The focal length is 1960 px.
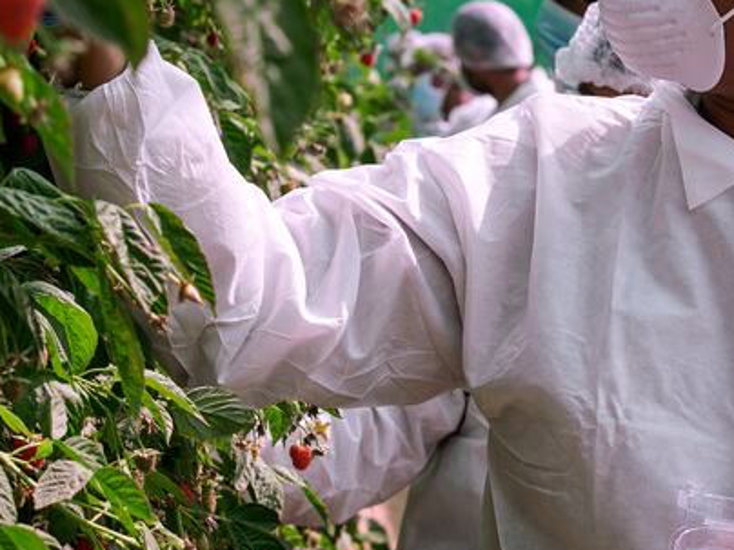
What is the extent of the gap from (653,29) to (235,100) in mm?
474

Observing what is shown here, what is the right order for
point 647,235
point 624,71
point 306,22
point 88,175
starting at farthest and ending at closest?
point 624,71, point 647,235, point 88,175, point 306,22

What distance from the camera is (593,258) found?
2.06 m

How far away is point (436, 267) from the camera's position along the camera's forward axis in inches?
80.7

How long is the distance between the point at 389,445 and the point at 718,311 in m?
0.82

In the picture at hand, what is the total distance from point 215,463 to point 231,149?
34 cm

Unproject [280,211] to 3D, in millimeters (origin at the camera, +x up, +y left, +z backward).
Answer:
(63, 86, -1960)

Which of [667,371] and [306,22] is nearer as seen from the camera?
[306,22]

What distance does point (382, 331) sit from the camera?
79.0 inches

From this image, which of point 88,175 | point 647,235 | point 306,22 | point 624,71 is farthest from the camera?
point 624,71

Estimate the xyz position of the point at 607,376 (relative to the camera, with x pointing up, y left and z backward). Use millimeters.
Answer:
(-103, -242, -1971)

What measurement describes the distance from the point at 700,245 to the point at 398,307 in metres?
0.33

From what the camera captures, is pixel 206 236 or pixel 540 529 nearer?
pixel 206 236

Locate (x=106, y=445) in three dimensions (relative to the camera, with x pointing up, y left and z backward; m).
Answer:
(-0.15, 0.23, -1.76)

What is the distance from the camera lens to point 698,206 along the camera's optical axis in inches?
80.9

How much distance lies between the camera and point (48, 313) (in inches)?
57.0

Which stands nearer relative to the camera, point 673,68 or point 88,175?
point 88,175

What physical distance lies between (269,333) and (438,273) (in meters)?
0.27

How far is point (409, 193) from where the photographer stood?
6.66 feet

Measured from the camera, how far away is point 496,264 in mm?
2044

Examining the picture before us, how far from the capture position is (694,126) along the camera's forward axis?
2076 mm

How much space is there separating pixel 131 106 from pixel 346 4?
0.83 m

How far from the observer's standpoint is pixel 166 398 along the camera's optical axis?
5.21 feet
